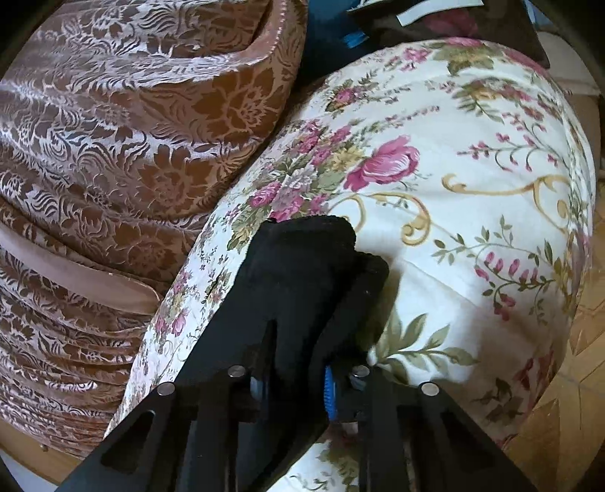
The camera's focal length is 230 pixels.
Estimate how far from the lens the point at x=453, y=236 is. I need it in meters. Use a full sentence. The estimated depth of the point at x=453, y=236 from the camera is 0.094 m.
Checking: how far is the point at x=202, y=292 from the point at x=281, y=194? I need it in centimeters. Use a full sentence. Measured point to point, the point at x=202, y=292 and the point at x=281, y=194 are 18.8 cm apart.
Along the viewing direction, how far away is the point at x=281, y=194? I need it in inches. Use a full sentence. In this image, the depth of the point at x=281, y=194 is roughly 11.6 in.
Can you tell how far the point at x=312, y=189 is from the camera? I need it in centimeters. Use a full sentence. From the lens, the point at x=312, y=189 is about 23.7 cm away.
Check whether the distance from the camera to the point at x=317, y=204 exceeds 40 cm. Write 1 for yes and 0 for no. 0
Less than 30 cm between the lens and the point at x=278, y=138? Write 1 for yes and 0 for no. 0
